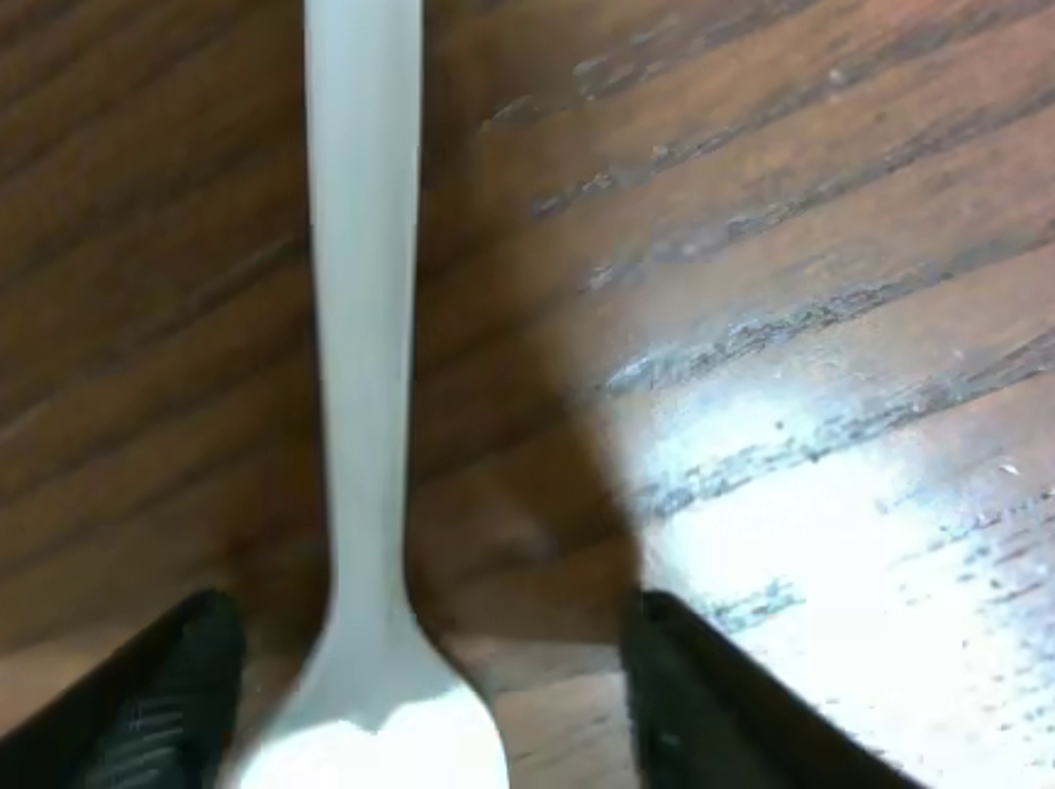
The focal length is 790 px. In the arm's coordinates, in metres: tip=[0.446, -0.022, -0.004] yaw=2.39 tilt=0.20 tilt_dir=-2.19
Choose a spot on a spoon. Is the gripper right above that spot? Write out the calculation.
Spoon: pixel (381, 724)
Where the gripper would land: (414, 624)
Gap right in the image ≈ -0.004 m
Gap up in the image ≈ -0.013 m
Image right, in the arm's axes = (cos(yaw), sin(yaw)) = (cos(2.39), sin(2.39)) = (-0.731, 0.683)
Image up, in the arm's axes = (-sin(yaw), cos(yaw)) = (-0.683, -0.731)
Move = gap right * image right + gap up * image up = -0.004 * (-0.731, 0.683) + (-0.013) * (-0.683, -0.731) = (0.012, 0.007) m
New position = tip + move = (0.446, -0.022) + (0.012, 0.007) = (0.458, -0.015) m
Distance to move = sqrt(0.012^2 + 0.007^2) = 0.014 m
Lined up (within 0.02 m)? 0.014 < 0.02, so yes
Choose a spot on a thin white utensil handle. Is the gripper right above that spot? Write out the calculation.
Thin white utensil handle: pixel (349, 191)
Where the gripper would land: (414, 624)
Gap right in the image ≈ -0.007 m
Gap up in the image ≈ 0.052 m
Image right, in the arm's axes = (cos(yaw), sin(yaw)) = (cos(2.39), sin(2.39)) = (-0.731, 0.683)
Image up, in the arm's axes = (-sin(yaw), cos(yaw)) = (-0.683, -0.731)
Move = gap right * image right + gap up * image up = -0.007 * (-0.731, 0.683) + 0.052 * (-0.683, -0.731) = (-0.030, -0.043) m
New position = tip + move = (0.446, -0.022) + (-0.030, -0.043) = (0.416, -0.065) m
Distance to move = sqrt((-0.030)^2 + (-0.043)^2) = 0.052 m
Lined up (within 0.02 m)? 0.052 >= 0.02, so no
